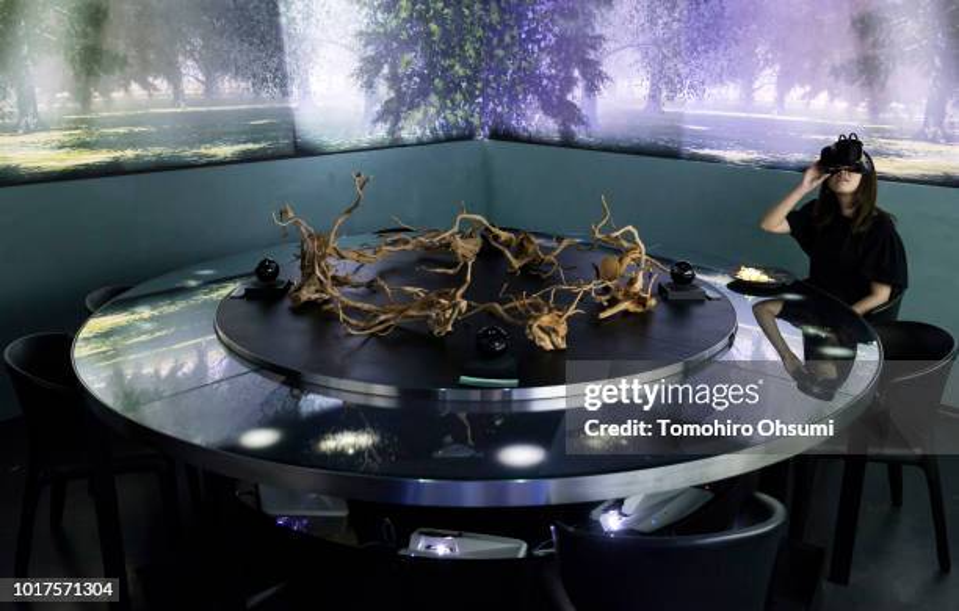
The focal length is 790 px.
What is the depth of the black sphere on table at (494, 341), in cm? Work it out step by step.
Edges: (475, 341), (509, 341)
True size: about 7.3 cm
Size in the image = 509 - 475 = 34 px
Depth = focal length * true size / size in the image = 790 * 7.3 / 34 = 169.6 cm
